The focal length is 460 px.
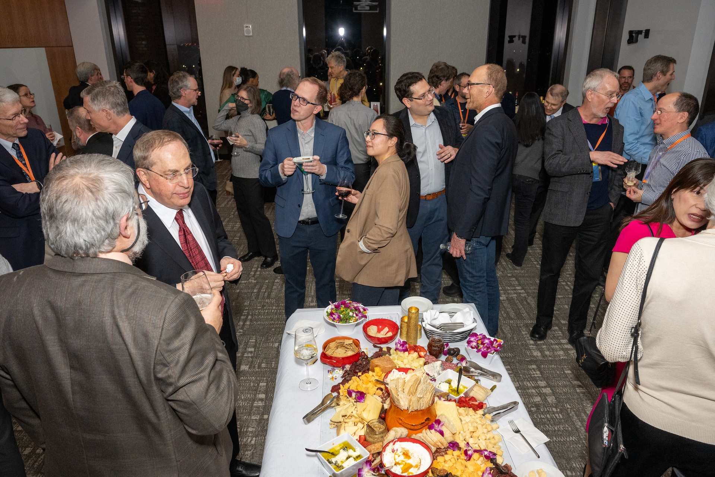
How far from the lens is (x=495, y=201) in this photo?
2867 mm

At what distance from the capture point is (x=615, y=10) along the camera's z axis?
21.4 feet

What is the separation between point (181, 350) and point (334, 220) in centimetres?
202

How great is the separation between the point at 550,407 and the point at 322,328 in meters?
1.56

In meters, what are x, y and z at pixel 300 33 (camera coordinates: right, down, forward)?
(-0.97, -3.46, 7.71)

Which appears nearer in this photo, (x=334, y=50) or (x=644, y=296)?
(x=644, y=296)

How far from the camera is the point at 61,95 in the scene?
267 inches

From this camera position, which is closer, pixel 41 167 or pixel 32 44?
pixel 41 167

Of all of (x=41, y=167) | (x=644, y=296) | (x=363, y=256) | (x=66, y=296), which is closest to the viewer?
(x=66, y=296)

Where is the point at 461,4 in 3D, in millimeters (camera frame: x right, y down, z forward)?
(1730, -3905, 7617)

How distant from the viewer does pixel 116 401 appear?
3.92ft

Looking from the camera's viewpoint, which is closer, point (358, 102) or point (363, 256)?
point (363, 256)

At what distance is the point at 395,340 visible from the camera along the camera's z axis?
2045 millimetres

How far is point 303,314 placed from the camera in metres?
2.28

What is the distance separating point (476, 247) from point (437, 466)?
5.93 ft

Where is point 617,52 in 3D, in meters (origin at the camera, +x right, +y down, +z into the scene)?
(3.71, -2.65, 6.52)

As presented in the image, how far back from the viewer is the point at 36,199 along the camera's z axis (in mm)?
2934

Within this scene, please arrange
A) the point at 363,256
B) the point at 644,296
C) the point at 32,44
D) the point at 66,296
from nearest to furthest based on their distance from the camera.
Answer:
1. the point at 66,296
2. the point at 644,296
3. the point at 363,256
4. the point at 32,44

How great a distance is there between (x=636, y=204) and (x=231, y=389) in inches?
138

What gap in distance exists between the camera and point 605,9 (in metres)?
6.76

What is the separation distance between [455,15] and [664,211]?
6827mm

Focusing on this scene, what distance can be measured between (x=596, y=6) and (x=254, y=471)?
788cm

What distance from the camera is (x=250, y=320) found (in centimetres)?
369
